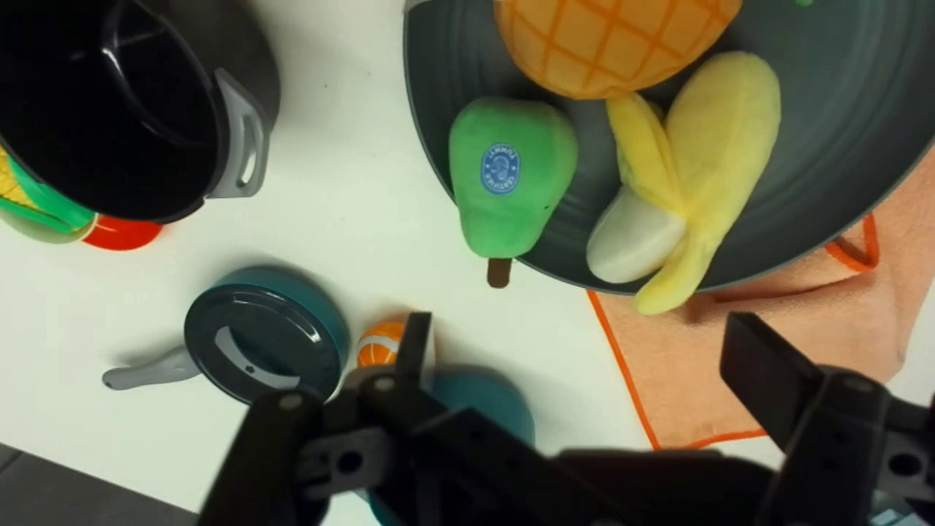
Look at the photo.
**Question:** What width must the gripper clear to close on the green plush fruit? Answer in centimeters. Return JSON.
**Answer:** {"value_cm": 5.7}

**Question:** What depth would a depth sensor at the camera report for the green plush fruit? Answer in centimeters. Return JSON.
**Answer:** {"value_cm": 24.5}

